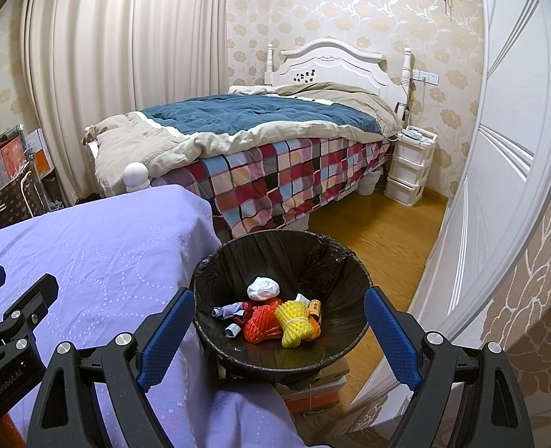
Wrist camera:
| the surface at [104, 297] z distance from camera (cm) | 21 |
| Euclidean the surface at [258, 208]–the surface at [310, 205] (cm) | 34 |
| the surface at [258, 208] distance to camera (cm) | 81 |
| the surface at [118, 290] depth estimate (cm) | 22 |
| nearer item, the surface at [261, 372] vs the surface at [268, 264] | surface at [261, 372] |
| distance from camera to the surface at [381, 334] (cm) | 9 |
